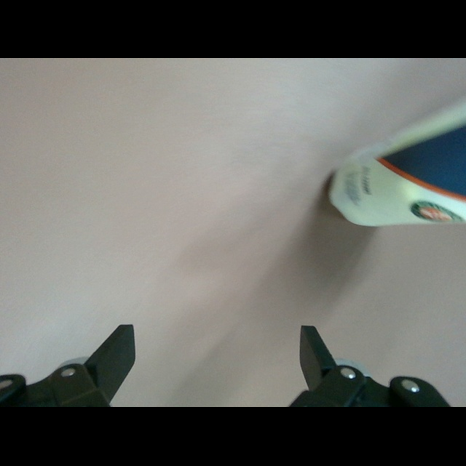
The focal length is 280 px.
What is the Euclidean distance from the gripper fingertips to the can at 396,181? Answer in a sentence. I estimate 165 mm.
